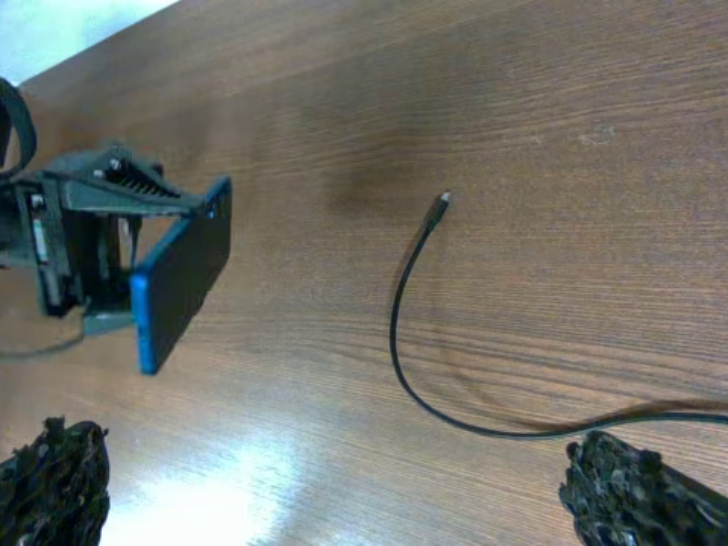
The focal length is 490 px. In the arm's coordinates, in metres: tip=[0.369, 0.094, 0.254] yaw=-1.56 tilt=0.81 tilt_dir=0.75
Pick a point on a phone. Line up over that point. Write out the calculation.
Phone: pixel (181, 279)
Where the gripper would land: (588, 375)
Gap right in the image ≈ -0.194 m
Gap up in the image ≈ 0.056 m
Image right, in the arm's axes = (cos(yaw), sin(yaw)) = (cos(-1.56), sin(-1.56)) = (0.011, -1.000)
Image up, in the arm's axes = (-sin(yaw), cos(yaw)) = (1.000, 0.011)
Move = gap right · image right + gap up · image up = -0.194 · (0.011, -1.000) + 0.056 · (1.000, 0.011) = (0.054, 0.195) m
Goal = tip + move = (0.369, 0.094) + (0.054, 0.195) = (0.423, 0.289) m
Distance to move = √(0.054² + 0.195²) = 0.202 m
Lined up to begin with (within 0.02 m)? 0.202 ≥ 0.02, so no
